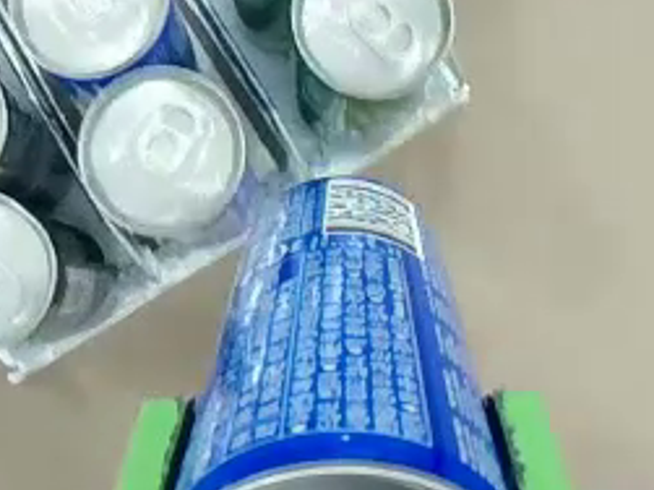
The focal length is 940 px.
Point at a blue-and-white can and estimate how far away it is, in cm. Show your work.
Pixel: (340, 415)
Edges: (183, 456), (498, 456)
Size in pixels = 498 - 183 = 315 px
Actual size ≈ 4.5 cm
Distance from the camera = focal length * actual size / size in pixels = 940 * 4.5 / 315 = 13.4 cm
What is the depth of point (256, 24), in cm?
38.6
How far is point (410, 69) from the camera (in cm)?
29.5
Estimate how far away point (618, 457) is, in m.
0.420
